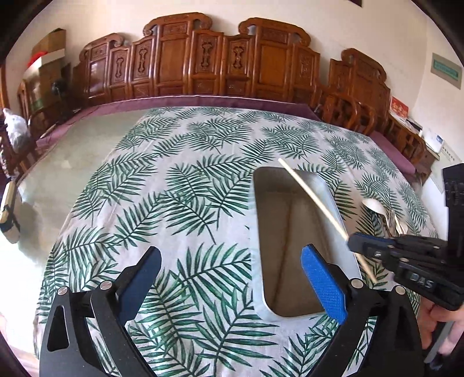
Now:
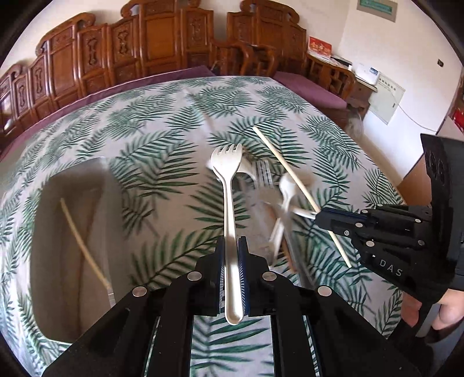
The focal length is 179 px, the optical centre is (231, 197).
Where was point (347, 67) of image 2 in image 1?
[418, 132]
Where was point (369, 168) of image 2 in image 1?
[431, 229]
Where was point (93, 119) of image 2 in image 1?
[243, 126]
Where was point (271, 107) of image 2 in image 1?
[379, 168]
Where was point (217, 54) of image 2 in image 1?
[321, 98]
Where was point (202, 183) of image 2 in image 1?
[360, 215]
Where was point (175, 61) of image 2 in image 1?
[282, 92]
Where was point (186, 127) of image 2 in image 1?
[337, 169]
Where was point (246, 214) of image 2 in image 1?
hidden
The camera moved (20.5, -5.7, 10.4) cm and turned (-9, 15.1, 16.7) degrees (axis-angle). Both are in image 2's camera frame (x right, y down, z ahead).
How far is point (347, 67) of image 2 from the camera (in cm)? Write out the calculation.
Match in image 1: (418, 132)
Lens distortion: too large to triangulate
Depth by eye ≈ 106.6 cm
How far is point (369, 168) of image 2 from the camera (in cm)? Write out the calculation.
Match in image 1: (431, 229)
Lens distortion: too large to triangulate
Depth by eye ≈ 31.2 cm
